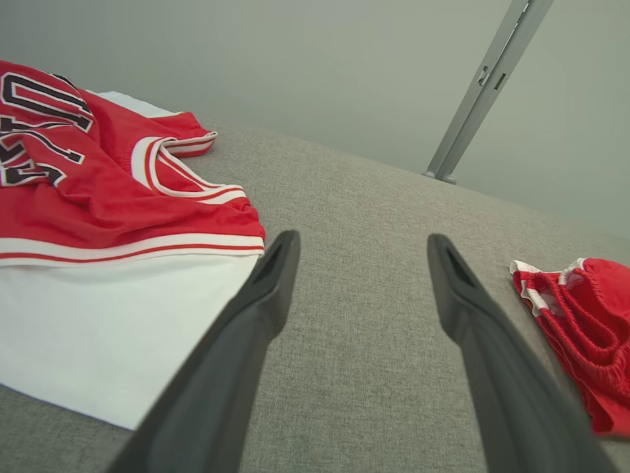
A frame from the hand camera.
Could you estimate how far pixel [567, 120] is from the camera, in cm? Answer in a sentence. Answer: From where the picture was taken, pixel [567, 120] is about 61.7 centimeters away.
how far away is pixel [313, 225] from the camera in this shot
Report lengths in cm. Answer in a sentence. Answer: Pixel [313, 225] sits 27.6 centimeters from the camera.
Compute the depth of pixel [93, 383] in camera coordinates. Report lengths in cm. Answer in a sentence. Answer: Along the camera's viewing axis, pixel [93, 383] is 16.0 centimeters out.
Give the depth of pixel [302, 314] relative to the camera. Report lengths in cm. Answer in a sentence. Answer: From the lens, pixel [302, 314] is about 21.1 centimeters away.
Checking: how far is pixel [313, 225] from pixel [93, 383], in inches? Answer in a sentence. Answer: Taking depth into account, pixel [313, 225] and pixel [93, 383] are 6.9 inches apart.
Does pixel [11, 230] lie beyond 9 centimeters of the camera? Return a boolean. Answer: true
